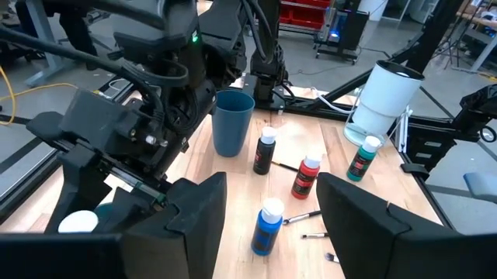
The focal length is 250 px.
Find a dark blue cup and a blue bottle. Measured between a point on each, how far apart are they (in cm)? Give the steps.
Dark blue cup: at (235, 105), depth: about 52.0 cm
Blue bottle: at (269, 217), depth: about 32.3 cm
Gap across the image: about 18.2 cm
Depth gap = 52.0 - 32.3 = 19.7 cm
Straight-line distance = sqrt(gap across the image^2 + depth gap^2) = sqrt(18.2^2 + 19.7^2) = 26.8 cm
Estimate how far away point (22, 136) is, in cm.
168.1
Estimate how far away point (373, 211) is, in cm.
6.8
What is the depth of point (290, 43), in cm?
420.1
